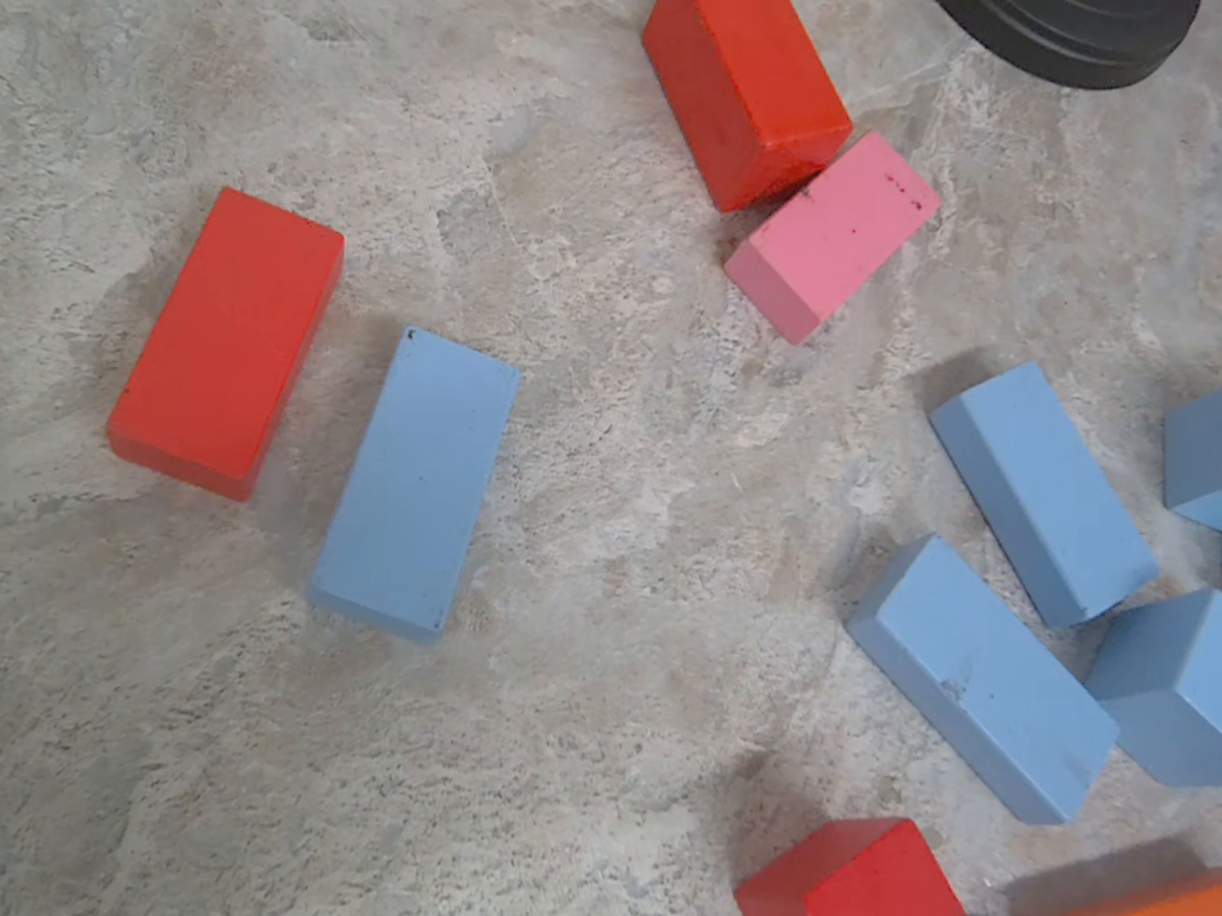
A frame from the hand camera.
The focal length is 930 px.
Not the length, the width: how wide is the blue brick at (385, 574)? Answer in cm.
Answer:
3 centimeters
Can you tell how far the blue brick at (385, 574) is from the camera? Answer in cm.
Answer:
18 centimeters
Estimate the physical length of the blue brick at (385, 574) from the picture. Answer in cm.
Answer:
6 centimeters
Compute the norm of the vector from the blue brick at (385, 574) to the red cube at (850, 911). Answer in cm.
Answer:
10 centimeters
So how far away from us is the red cube at (850, 911) in this picture? Answer in cm.
Answer:
17 centimeters
